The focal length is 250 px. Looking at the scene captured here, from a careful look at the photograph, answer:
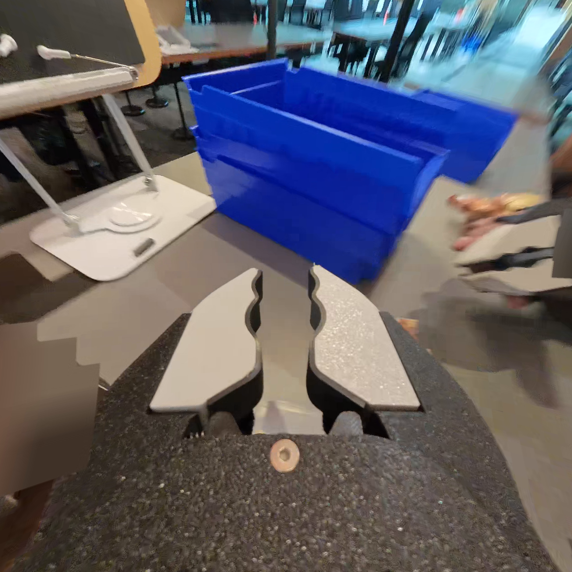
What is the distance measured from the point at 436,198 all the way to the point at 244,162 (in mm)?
427

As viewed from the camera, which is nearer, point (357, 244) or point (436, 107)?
point (357, 244)

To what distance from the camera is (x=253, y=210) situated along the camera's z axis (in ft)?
1.184

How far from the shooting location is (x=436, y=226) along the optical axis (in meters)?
0.458

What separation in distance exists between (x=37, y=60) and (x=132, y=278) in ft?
0.802

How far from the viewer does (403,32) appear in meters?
1.121

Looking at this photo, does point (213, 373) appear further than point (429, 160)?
No

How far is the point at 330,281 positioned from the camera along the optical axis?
11.3 cm

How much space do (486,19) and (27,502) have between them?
7.203 m

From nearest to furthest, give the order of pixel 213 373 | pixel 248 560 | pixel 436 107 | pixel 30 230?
pixel 248 560 → pixel 213 373 → pixel 436 107 → pixel 30 230

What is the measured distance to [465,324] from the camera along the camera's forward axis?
32.4 centimetres

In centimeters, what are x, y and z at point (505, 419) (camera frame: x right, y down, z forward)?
(22.7, 13.8, 25.3)

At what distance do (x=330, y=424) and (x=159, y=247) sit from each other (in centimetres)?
31.3

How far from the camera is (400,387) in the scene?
6.7 centimetres

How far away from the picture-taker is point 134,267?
326mm

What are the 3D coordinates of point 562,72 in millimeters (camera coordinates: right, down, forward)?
(3643, -2818, 3252)

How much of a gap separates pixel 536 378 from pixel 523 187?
754mm

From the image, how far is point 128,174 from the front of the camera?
1735mm

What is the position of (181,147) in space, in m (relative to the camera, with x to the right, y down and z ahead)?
(-0.984, -1.302, 2.316)

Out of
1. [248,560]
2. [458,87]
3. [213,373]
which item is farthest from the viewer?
[458,87]

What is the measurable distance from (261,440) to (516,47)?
6.252 m

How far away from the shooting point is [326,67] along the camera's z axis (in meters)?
3.538

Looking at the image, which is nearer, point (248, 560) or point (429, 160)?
point (248, 560)
